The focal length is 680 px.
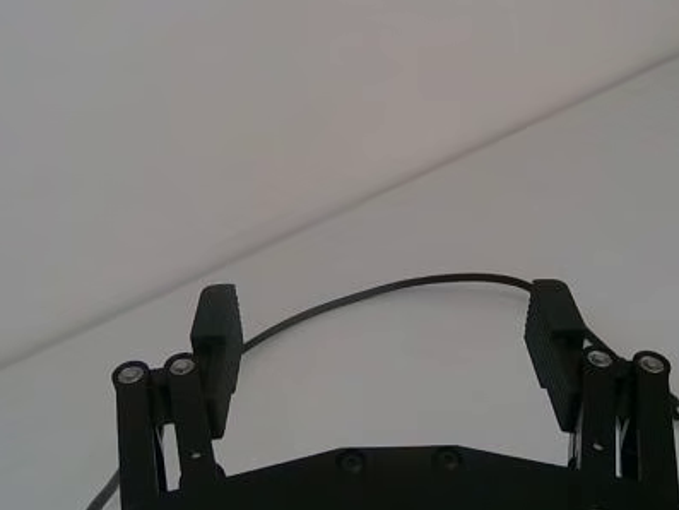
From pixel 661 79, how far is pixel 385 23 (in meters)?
0.275

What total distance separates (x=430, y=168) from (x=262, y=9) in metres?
0.198

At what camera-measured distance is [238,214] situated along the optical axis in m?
0.489

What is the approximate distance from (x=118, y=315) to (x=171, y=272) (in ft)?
0.151

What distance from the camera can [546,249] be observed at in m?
0.394

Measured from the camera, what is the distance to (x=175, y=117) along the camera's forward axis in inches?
17.23

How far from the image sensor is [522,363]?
330 millimetres

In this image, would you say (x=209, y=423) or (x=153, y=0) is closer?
(x=209, y=423)

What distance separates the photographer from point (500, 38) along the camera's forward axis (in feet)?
1.850

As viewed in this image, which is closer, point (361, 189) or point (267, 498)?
point (267, 498)

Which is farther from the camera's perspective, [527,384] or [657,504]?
[527,384]

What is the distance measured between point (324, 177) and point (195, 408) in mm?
385

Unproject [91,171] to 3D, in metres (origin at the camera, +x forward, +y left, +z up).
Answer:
(0.421, 0.154, 0.052)

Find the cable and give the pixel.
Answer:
[397,286]

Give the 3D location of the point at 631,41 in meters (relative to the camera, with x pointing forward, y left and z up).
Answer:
(0.635, -0.283, 0.206)

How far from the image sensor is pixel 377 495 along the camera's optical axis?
4.22 inches

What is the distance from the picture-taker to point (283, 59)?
0.464m

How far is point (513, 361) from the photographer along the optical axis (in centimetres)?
33.2
